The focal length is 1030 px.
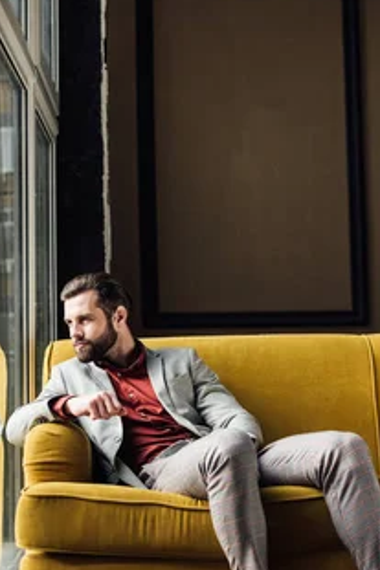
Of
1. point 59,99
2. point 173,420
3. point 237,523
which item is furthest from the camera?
point 59,99

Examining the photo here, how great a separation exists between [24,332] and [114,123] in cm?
146

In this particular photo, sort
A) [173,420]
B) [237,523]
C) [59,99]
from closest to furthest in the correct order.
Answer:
1. [237,523]
2. [173,420]
3. [59,99]

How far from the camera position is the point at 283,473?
8.66 feet

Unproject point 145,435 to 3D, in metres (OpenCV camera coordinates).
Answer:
(-0.12, 0.42, 2.89)

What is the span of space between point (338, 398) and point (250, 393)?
29cm

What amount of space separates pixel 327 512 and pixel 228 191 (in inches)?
88.6

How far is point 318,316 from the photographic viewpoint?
4.59 meters

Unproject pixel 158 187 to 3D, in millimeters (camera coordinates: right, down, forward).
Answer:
(-139, -434, 4591)

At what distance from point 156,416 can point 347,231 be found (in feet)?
6.51

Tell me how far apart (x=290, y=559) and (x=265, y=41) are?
273cm

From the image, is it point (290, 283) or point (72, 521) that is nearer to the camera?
point (72, 521)

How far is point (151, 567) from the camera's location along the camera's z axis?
2588mm

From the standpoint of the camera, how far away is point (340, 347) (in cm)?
341

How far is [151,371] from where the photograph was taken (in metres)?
2.98

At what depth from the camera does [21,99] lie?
3.41 metres

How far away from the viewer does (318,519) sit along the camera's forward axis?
259cm

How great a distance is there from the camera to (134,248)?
4520 millimetres

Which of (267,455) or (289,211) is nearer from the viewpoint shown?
(267,455)

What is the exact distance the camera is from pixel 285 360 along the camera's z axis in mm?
3353

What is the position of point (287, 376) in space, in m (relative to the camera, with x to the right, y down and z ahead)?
(0.32, 0.30, 3.33)

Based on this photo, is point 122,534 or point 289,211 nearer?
point 122,534

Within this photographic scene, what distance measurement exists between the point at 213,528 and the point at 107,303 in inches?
29.7
